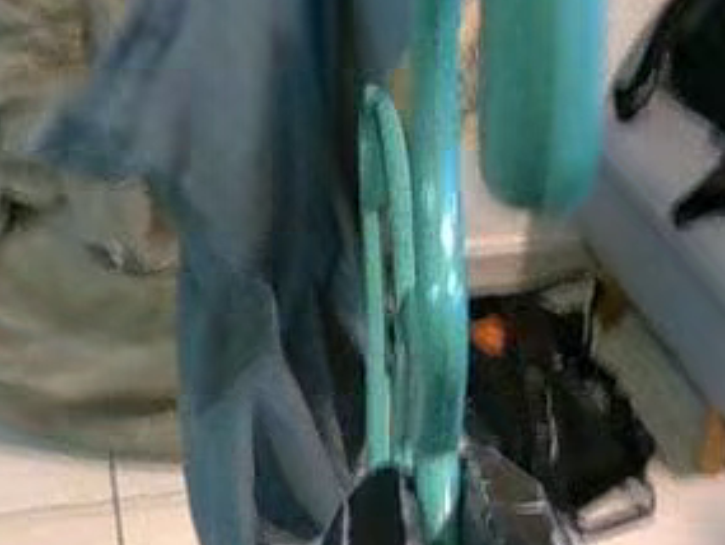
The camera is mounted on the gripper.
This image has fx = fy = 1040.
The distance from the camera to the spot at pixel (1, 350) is 1.11 metres.
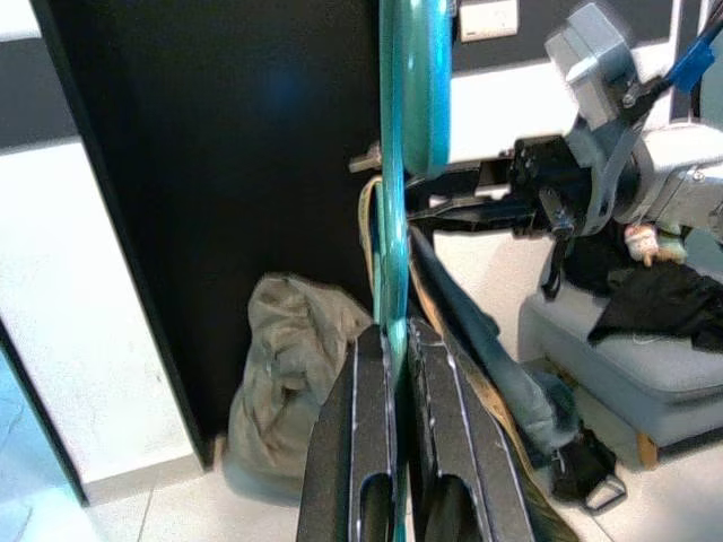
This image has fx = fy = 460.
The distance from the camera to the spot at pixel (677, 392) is 0.98 metres.
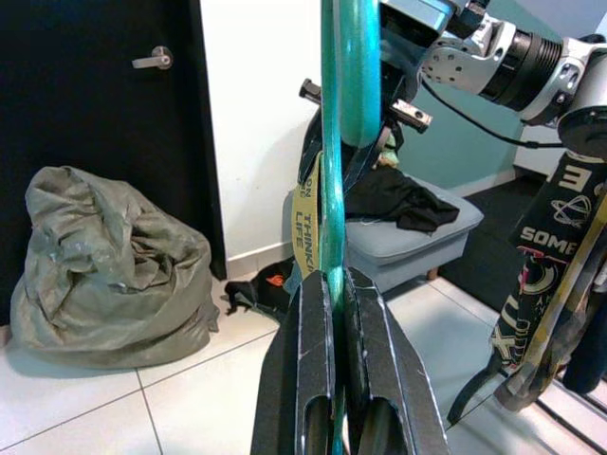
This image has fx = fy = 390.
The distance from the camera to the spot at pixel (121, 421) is 0.93 metres.
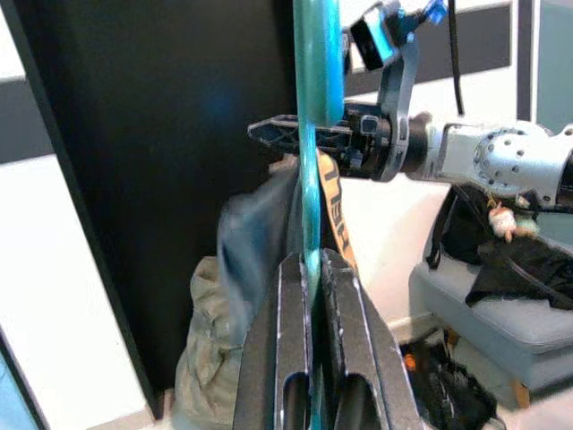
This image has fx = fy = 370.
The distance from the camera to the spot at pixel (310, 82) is 0.09 metres.
